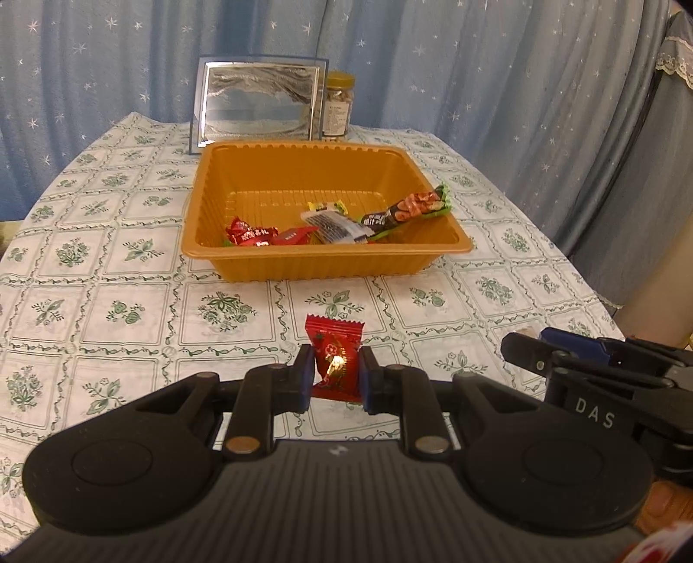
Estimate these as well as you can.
- I'd like to know which is nearer the camera: point [266, 118] or point [153, 91].
- Point [266, 118].
- Straight-line distance, point [326, 69] to point [153, 91]? A rough figure will do.
- About 42 centimeters.
- Does point [326, 69] lie beyond 98 centimeters of the camera? Reply YES or NO.
- NO.
- Nearer to camera: point [301, 78], or point [366, 455]?
- Point [366, 455].
- In the actual world, point [228, 373] is how far from point [366, 455]? A rough figure will do.
- About 20 centimeters.
- I need the actual distance from point [266, 118] to point [145, 236], not the on-screen one. A rough figure will do.
- About 28 centimeters.
